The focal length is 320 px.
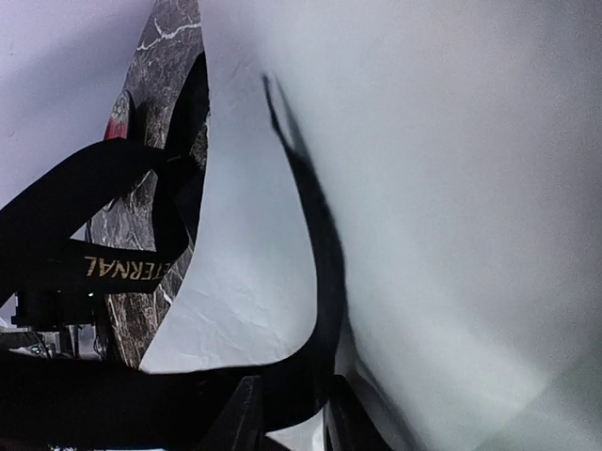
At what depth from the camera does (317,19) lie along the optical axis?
0.137 metres

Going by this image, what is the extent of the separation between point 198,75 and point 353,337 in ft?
0.714

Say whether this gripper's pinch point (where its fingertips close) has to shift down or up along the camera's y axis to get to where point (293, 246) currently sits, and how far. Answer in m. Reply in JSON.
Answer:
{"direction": "up", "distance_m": 0.043}

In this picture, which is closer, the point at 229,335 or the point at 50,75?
the point at 229,335

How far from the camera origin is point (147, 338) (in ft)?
0.953

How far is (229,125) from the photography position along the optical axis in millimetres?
187

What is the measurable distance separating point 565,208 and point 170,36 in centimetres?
37.6

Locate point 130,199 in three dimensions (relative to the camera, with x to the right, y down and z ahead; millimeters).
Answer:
(-187, -31, 340)

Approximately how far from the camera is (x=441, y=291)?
98 millimetres

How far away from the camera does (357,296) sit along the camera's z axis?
0.398 feet

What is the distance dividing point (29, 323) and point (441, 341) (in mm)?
505

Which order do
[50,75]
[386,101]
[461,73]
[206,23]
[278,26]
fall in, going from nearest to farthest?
1. [461,73]
2. [386,101]
3. [278,26]
4. [206,23]
5. [50,75]

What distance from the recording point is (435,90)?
0.329 feet

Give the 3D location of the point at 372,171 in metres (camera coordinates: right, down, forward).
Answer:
(0.030, -0.021, 0.118)

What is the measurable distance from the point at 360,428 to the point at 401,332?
0.050m

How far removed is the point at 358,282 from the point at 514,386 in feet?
0.228

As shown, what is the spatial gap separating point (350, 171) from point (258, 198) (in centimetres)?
5.7

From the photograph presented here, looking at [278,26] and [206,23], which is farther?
[206,23]

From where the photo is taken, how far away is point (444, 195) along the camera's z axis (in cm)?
9.8

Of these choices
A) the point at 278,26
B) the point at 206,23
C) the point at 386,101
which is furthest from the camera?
the point at 206,23

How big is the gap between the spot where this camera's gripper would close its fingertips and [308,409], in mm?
16

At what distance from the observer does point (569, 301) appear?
6.7cm

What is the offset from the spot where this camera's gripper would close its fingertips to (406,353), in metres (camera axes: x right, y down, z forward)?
(0.040, -0.007, 0.010)

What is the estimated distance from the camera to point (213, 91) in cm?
20.3

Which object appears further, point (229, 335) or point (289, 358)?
point (229, 335)

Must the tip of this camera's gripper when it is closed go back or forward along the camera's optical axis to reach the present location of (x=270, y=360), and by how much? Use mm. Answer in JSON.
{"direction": "forward", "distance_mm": 54}

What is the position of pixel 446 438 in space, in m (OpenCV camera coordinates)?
(0.054, 0.074, 0.087)
